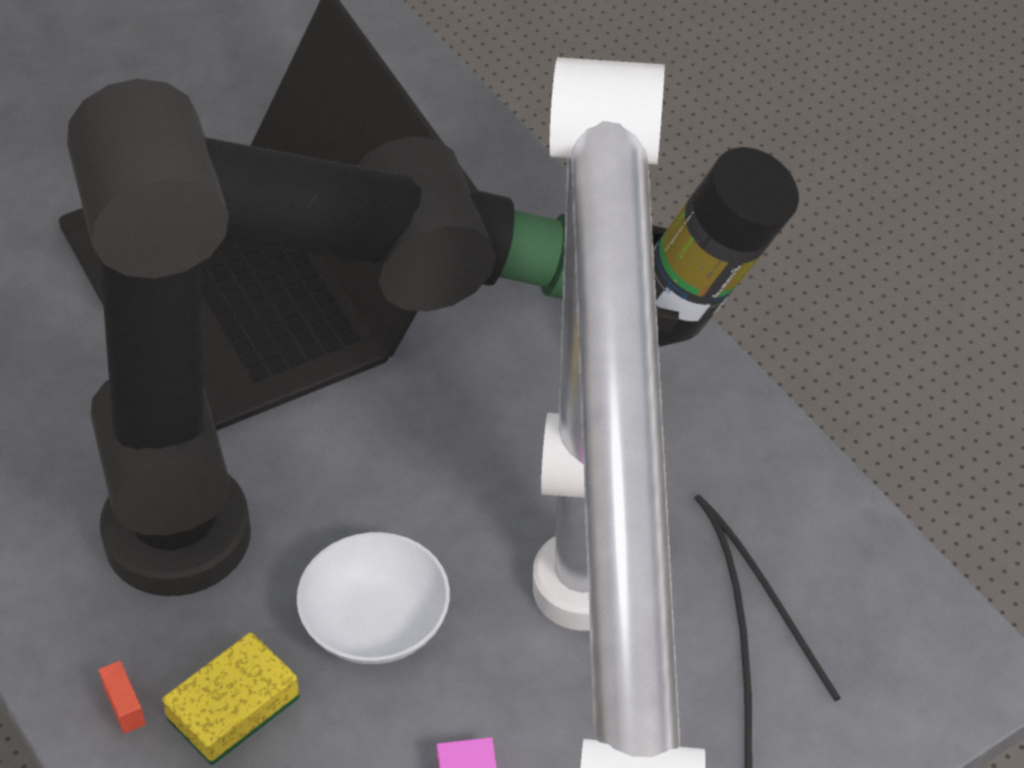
[INFO] length of the sponge seen at 231,698: 0.10 m.
[INFO] the bowl width, estimated: 0.13 m.
[INFO] estimated width of the sponge seen at 231,698: 0.07 m.
